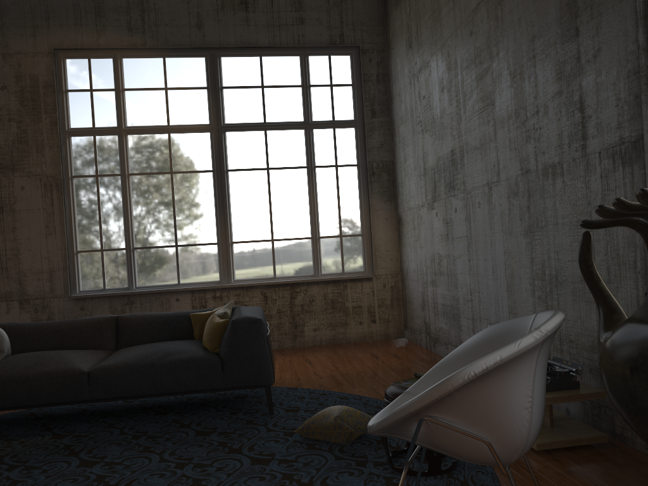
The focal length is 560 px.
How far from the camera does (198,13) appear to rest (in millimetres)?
7912

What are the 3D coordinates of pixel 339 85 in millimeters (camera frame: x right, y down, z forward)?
(228, -2582, 8259)

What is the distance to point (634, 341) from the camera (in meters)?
2.47

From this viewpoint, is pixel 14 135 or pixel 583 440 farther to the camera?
pixel 14 135

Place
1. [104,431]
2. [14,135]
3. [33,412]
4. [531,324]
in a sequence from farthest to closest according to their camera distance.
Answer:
[14,135]
[33,412]
[104,431]
[531,324]

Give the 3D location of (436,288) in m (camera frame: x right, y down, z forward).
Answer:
(1.37, 0.33, 6.79)

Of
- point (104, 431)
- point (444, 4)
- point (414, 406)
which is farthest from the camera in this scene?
point (444, 4)

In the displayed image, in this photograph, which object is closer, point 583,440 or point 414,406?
point 414,406

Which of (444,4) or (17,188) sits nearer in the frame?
(444,4)

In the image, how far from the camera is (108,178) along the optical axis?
25.6ft

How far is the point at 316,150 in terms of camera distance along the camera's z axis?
822 centimetres

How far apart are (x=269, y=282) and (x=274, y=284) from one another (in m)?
0.12

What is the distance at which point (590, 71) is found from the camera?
362 cm

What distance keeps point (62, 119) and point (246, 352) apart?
16.5 ft

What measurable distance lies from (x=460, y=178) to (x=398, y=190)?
7.57ft

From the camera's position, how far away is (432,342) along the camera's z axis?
23.2ft

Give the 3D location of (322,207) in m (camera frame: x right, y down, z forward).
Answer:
(-0.02, -0.78, 8.24)

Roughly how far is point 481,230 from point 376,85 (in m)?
3.75

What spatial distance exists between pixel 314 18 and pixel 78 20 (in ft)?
10.7

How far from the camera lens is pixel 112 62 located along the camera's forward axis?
7.81 metres

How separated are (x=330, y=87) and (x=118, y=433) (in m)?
5.74

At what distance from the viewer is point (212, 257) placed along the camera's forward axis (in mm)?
8007

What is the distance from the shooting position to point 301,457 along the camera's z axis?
3.63 metres
